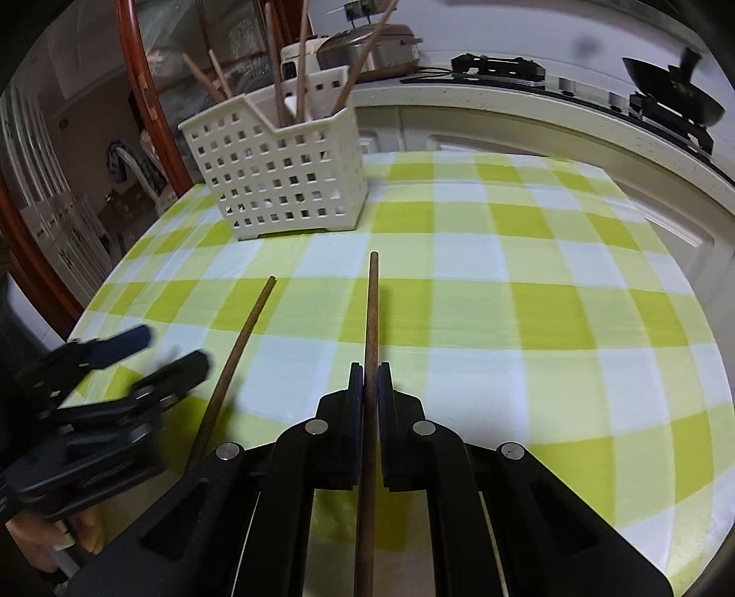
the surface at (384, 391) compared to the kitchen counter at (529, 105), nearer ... surface at (384, 391)
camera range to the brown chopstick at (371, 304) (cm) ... 16
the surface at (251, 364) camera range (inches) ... 7
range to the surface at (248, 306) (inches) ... 8
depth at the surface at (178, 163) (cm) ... 85
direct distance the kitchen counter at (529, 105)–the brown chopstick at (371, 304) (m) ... 0.41
